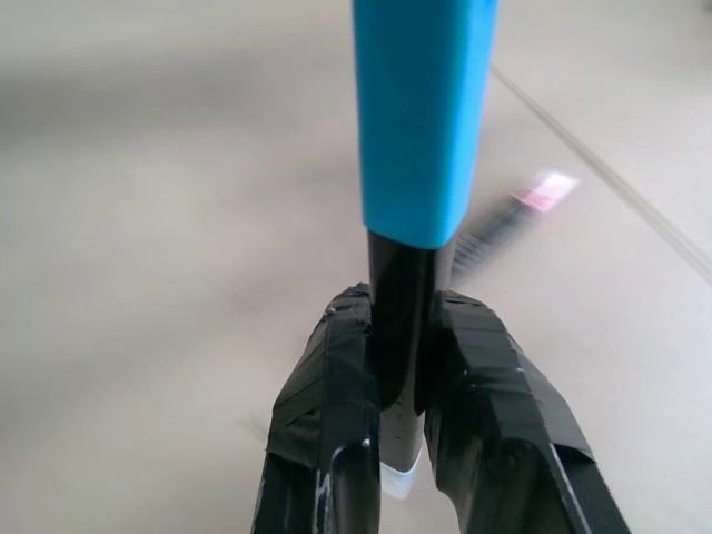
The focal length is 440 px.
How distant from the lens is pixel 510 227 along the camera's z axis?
207 millimetres

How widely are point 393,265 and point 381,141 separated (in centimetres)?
1.8

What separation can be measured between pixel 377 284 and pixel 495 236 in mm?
152

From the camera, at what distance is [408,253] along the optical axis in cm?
6.1

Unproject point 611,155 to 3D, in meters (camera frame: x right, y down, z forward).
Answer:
(0.143, -0.062, 0.239)

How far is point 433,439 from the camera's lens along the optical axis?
7.5cm

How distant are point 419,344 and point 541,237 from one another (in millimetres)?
157

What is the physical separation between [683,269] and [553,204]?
6.4 cm

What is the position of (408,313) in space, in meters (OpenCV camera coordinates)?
(0.009, 0.007, 0.067)

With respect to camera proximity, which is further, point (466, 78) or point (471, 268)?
point (471, 268)

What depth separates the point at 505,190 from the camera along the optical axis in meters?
0.22

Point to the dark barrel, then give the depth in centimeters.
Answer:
(399, 300), 6.6 centimeters

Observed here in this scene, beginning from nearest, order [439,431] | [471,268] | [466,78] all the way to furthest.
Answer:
[466,78]
[439,431]
[471,268]

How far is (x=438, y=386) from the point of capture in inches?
2.90

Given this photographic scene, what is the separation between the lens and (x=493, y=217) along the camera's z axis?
0.21m

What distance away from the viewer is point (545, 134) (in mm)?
245

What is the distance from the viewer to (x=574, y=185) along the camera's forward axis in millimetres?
225
